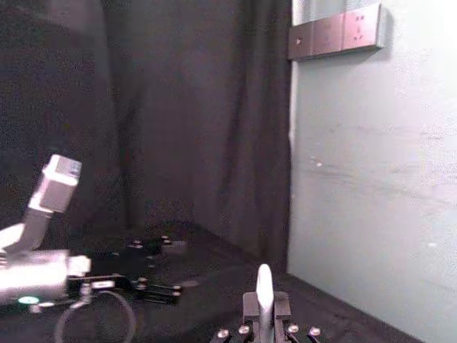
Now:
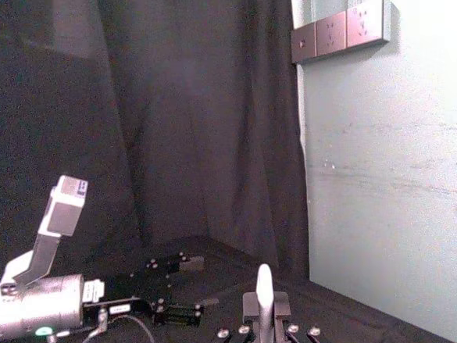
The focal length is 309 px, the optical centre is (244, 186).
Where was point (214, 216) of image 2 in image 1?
[200, 203]
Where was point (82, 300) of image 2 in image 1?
[67, 273]
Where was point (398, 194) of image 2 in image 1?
[378, 195]
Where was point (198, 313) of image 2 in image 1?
[177, 293]
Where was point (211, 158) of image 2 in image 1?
[201, 146]
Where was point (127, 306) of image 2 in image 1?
[110, 282]
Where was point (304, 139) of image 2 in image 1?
[293, 135]
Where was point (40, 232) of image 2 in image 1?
[31, 206]
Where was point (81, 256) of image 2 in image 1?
[65, 233]
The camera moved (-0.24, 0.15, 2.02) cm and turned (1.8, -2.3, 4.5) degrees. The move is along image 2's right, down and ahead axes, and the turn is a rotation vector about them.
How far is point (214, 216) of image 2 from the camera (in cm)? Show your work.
Match in image 1: (200, 203)
Lens distortion: small
With the camera's turn undone = (200, 203) rotated by (-1.8, 2.3, -4.5) degrees = (214, 216)
Shift in x = 214 - 214 = 0 px, too small to triangulate
Estimated depth: about 92.9 cm
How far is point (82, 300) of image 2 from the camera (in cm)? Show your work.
Match in image 1: (67, 273)
Lens distortion: small
With the camera's turn undone = (67, 273) rotated by (-1.8, 2.3, -4.5) degrees = (89, 295)
Shift in x = 89 - 82 = 7 px, too small to triangulate
Estimated depth: about 33.8 cm
